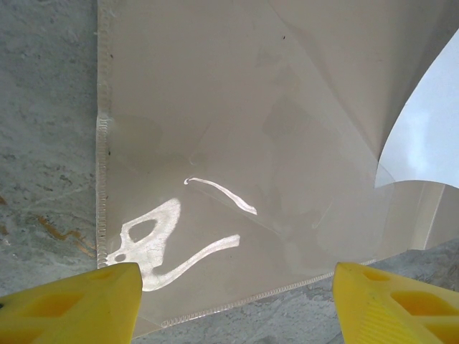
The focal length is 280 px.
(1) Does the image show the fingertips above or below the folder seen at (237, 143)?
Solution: Below.
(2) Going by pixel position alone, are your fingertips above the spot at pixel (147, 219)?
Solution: No.
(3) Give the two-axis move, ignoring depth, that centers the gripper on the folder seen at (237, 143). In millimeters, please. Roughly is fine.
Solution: 0 mm left and 29 mm up.
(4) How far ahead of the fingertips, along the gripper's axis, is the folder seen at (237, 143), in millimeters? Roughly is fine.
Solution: Approx. 49 mm.
